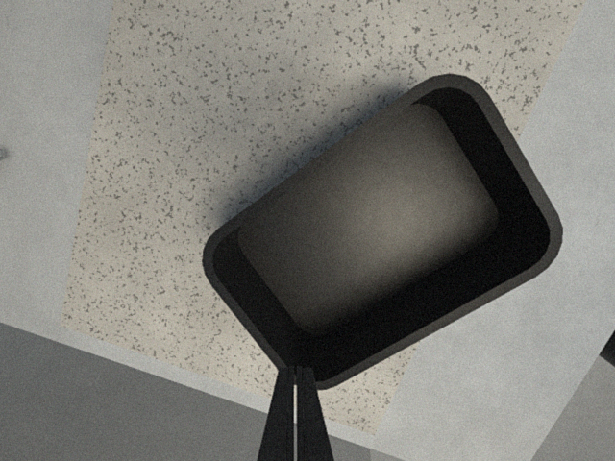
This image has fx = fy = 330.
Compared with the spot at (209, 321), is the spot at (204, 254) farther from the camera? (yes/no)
no

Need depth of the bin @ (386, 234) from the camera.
10.6 inches

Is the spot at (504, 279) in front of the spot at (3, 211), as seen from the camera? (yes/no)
yes

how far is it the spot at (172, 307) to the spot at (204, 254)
4.6 inches

